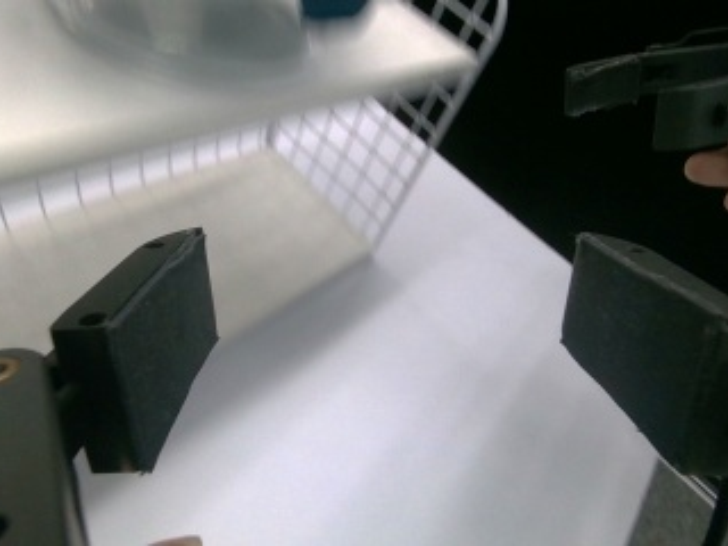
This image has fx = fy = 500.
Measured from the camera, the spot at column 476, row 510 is 343 millimetres away.
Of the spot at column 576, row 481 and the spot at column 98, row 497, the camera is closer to the spot at column 98, row 497.
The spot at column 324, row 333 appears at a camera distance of 391 millimetres.
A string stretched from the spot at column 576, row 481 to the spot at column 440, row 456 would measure 120 millimetres.
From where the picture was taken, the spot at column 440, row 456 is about 360 millimetres away.
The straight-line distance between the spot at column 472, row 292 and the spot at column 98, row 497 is 351 millimetres.
